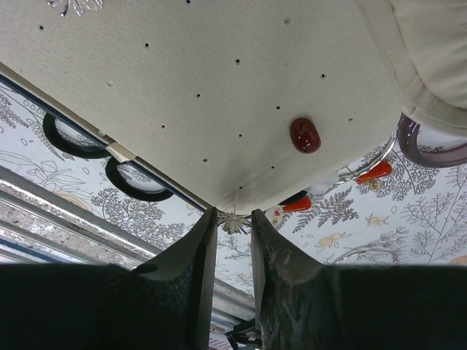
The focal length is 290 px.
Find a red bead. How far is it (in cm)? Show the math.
Position in the image: (305, 138)
Endpoints: (292, 142), (316, 130)
Size in pixels = √((316 - 292)² + (142 - 130)²) = 27 px
Real size ≈ 1.1 cm
Depth = focal length · real size / size in pixels = 290 · 1.1 / 27 = 11.8 cm
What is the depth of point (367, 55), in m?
0.104
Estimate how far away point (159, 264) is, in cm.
7.0
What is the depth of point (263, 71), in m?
0.106
